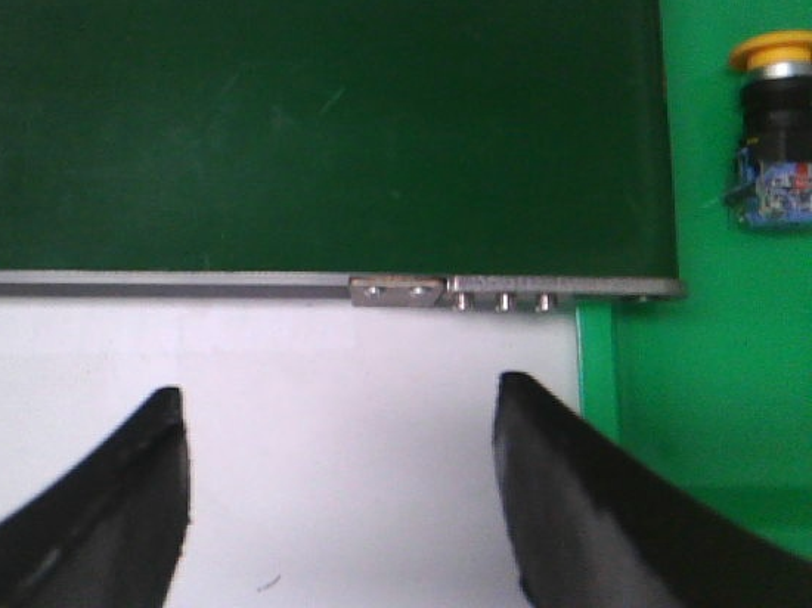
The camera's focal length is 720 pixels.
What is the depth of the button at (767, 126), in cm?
28.4
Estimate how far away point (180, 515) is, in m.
0.117
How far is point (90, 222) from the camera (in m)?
0.254
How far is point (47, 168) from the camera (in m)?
0.259
